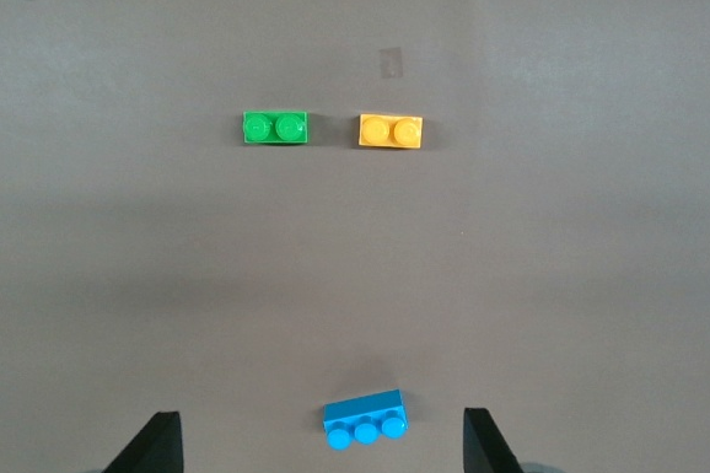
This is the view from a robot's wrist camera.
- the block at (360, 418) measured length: 9.6 centimetres
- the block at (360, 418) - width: 5.5 centimetres
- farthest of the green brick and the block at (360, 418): the block
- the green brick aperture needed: 3.1 centimetres
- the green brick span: 6.3 centimetres
